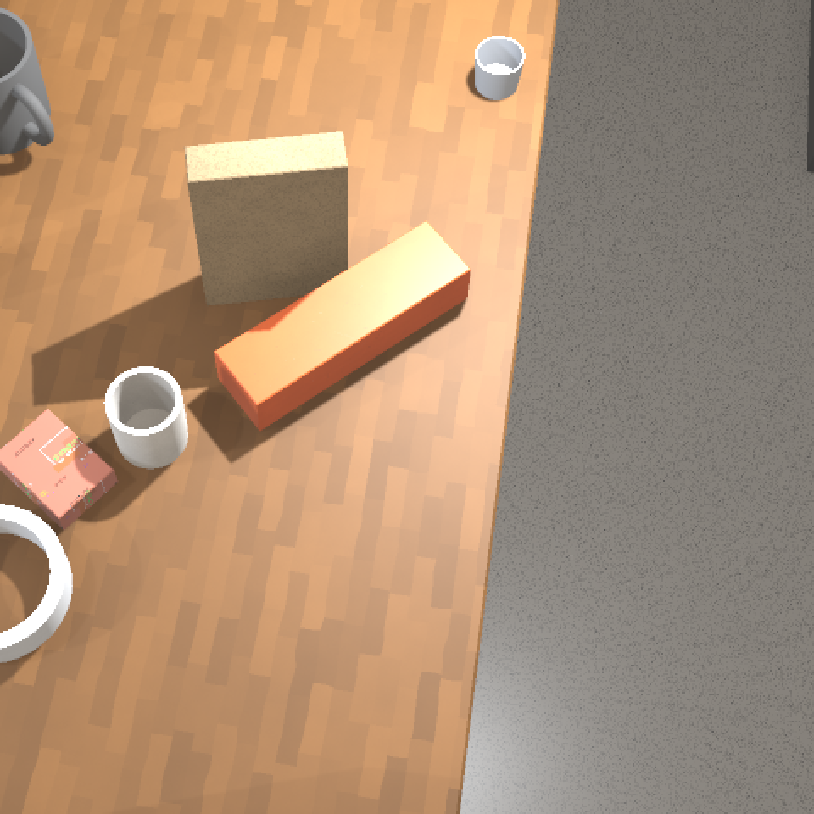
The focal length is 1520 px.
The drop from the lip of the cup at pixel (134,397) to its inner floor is 47 millimeters.
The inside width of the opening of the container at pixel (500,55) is 32 millimeters.
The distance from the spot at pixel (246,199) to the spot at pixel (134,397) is 150 millimeters.
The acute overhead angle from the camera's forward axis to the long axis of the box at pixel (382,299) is 49 deg.
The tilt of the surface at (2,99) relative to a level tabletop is 90 deg.
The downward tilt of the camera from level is 62 deg.
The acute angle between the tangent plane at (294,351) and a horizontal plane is 0 deg.
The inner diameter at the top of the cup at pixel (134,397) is 40 millimeters.
